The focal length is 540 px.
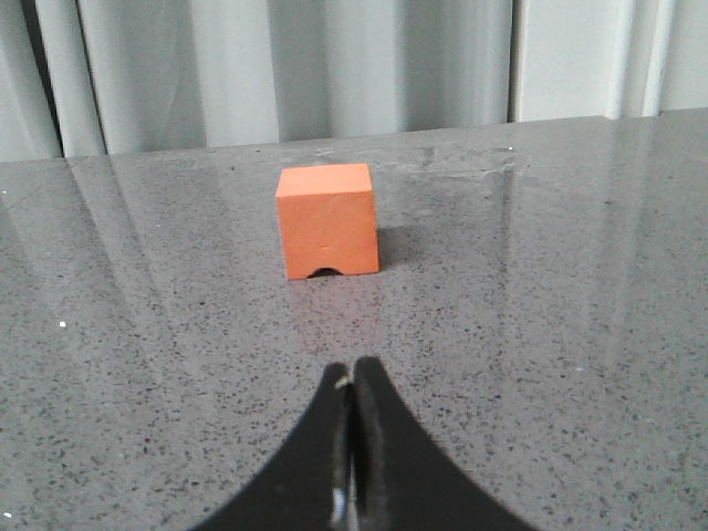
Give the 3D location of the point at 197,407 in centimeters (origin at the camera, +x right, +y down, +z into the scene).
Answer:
(-7.2, 7.3, 25.8)

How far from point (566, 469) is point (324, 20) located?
0.593 m

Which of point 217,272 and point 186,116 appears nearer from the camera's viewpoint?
point 217,272

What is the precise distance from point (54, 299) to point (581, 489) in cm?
33.0

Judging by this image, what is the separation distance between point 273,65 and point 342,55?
3.44 inches

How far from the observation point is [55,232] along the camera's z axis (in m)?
0.477

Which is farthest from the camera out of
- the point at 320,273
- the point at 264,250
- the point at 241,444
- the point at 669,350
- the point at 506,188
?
the point at 506,188

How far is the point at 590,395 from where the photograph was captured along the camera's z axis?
24.7cm

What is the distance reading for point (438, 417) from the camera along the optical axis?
241mm

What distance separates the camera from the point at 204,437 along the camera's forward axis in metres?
0.240

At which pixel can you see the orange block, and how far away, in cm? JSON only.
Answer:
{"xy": [326, 220], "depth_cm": 35.0}

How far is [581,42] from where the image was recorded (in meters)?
0.670

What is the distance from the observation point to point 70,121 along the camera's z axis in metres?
0.704

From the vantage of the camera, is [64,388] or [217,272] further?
[217,272]

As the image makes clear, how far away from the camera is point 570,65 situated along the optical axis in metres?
0.683

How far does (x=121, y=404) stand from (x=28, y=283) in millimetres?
180

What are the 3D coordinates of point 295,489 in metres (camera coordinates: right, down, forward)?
(-0.007, 0.030, 0.069)

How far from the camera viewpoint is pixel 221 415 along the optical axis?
25.1cm
